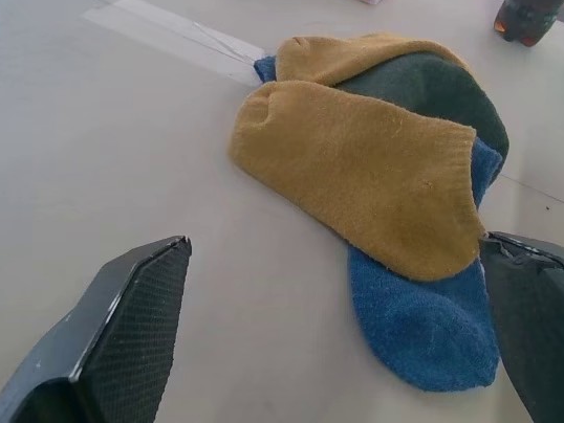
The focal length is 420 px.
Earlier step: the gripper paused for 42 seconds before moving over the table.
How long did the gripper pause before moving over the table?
42 seconds
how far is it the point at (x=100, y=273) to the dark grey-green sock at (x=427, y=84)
0.238 m
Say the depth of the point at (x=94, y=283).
0.074 m
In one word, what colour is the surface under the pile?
White
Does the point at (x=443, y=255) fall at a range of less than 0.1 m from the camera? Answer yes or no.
no
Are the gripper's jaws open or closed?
The gripper's jaws are open.
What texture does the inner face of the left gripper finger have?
Fine ridges or a grid
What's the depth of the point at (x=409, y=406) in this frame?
0.175 m
